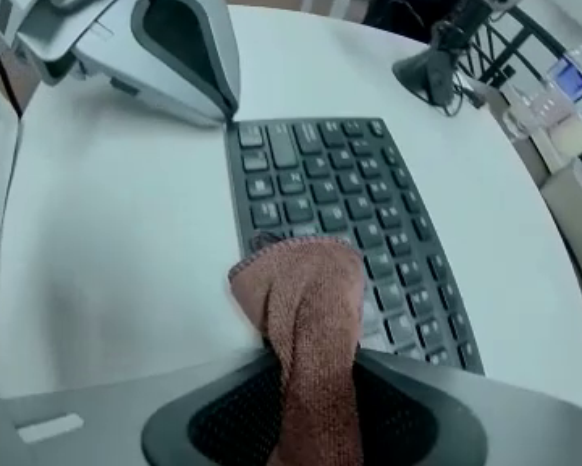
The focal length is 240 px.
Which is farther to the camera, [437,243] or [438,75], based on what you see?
[438,75]

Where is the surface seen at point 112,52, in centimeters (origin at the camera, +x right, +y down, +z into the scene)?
(-9.5, -9.3, 9.6)

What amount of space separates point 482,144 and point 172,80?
1.141 feet

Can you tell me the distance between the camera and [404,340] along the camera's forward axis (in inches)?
4.69

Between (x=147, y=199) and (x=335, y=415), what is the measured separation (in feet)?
0.497

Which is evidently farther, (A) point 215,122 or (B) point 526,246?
(B) point 526,246

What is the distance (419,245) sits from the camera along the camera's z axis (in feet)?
0.475

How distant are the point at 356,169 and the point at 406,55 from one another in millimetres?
310

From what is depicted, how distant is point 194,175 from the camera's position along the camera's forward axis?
0.155 meters

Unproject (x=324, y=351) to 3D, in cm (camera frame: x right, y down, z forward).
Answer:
(1.3, 4.9, 9.3)

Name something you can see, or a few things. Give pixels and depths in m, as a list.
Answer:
- brown terry cloth (306, 324): 0.100 m

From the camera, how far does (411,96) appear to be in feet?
0.839

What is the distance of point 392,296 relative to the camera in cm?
12.7

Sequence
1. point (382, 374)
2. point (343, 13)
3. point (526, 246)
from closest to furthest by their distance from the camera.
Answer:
1. point (382, 374)
2. point (526, 246)
3. point (343, 13)

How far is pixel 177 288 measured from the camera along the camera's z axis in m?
0.127

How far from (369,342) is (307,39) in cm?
33.1

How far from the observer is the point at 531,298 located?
0.175 m

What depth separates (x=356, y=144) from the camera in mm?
165
